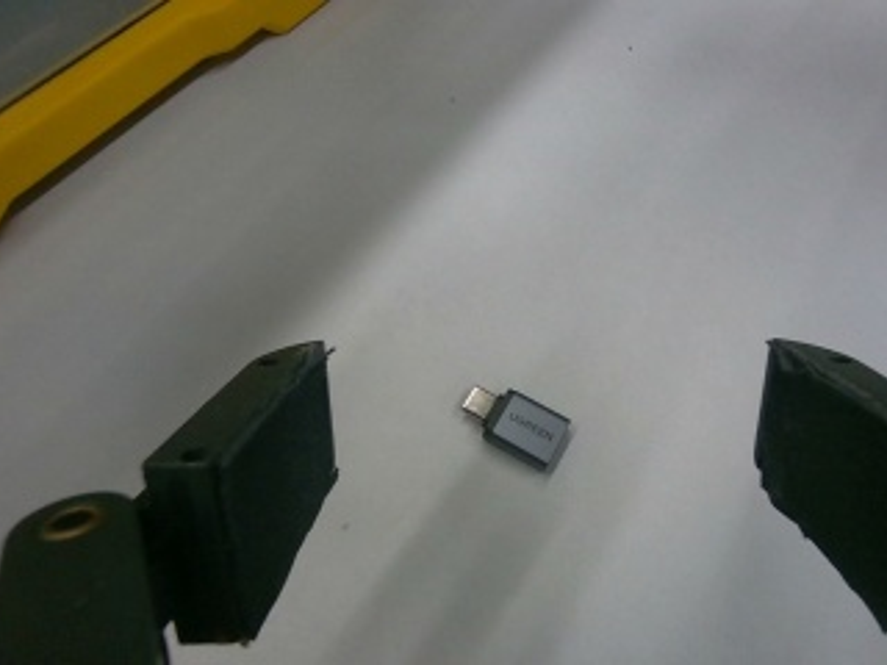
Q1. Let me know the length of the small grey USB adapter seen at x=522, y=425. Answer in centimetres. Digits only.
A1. 2.7

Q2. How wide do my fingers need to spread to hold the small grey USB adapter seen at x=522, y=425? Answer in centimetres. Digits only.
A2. 1.4

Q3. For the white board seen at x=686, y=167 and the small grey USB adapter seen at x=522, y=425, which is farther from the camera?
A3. white board

